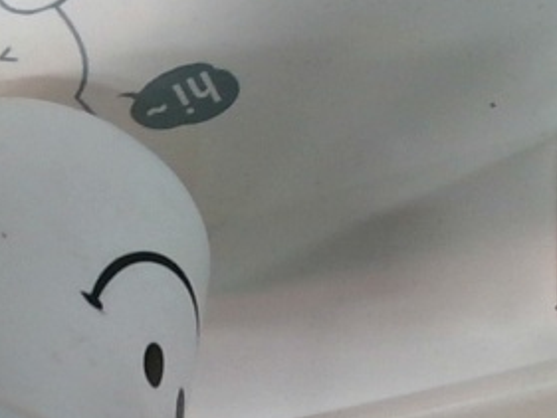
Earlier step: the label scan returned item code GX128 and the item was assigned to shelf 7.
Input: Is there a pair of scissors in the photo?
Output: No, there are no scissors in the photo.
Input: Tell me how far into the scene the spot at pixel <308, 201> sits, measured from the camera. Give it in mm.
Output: About 212 mm
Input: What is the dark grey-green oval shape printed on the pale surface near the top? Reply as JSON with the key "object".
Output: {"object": "speech bubble"}
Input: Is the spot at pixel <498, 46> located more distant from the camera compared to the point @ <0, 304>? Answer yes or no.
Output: Yes
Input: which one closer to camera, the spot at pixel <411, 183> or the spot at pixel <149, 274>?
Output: The spot at pixel <149, 274>
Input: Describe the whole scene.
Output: A smooth, white, rounded object with a simple black cartoon face sits at the left, and the face appears upside down. Behind it is a pale surface with printed line art and a small piece of lettering. Soft shadows fall across the otherwise plain surface.
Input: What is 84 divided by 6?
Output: 84 divided by 6 is 14.
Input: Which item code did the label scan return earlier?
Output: The label scan returned item code GX128.
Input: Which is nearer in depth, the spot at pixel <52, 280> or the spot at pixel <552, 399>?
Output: The spot at pixel <52, 280>
